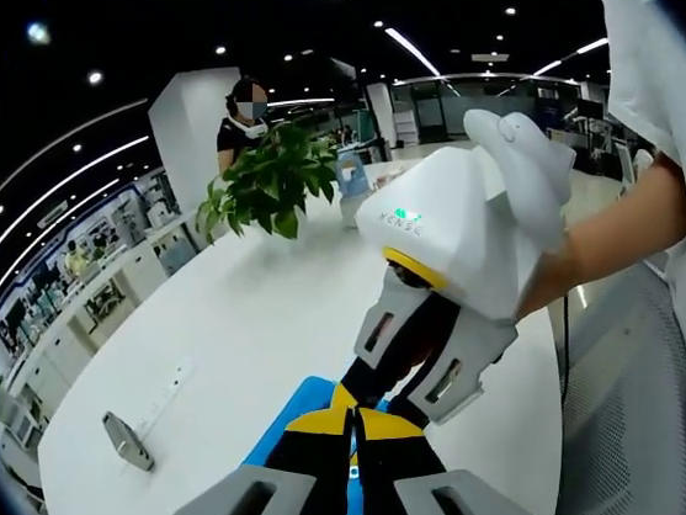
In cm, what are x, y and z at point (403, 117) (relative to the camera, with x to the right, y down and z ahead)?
(119.1, -288.8, 464.5)

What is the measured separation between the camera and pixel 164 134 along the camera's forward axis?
2.294 m

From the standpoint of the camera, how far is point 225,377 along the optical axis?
360mm

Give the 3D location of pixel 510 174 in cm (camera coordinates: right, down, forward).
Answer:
(5.3, -2.8, 6.7)

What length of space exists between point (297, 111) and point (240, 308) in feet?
17.019

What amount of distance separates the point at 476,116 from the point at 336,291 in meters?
0.428

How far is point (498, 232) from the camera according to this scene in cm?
7.4

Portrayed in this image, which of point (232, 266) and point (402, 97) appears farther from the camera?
point (402, 97)

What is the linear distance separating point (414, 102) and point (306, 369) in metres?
5.506

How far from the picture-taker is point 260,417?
0.285 meters

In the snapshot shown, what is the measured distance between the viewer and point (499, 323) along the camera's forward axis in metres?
0.102

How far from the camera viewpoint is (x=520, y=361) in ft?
0.812

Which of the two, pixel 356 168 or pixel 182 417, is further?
pixel 356 168

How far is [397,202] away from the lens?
0.085m

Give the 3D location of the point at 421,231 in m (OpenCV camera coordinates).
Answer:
(0.024, -0.008, 0.077)

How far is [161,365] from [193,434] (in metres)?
0.228

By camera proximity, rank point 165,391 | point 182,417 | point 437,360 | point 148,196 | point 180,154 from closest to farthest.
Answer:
point 437,360 < point 182,417 < point 165,391 < point 180,154 < point 148,196

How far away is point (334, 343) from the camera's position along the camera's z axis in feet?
1.226

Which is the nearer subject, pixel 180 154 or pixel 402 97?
pixel 180 154

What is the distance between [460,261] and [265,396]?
13.50 inches

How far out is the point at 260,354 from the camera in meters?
0.392

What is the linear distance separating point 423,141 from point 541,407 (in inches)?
215.34

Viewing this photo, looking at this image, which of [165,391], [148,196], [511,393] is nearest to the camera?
[511,393]
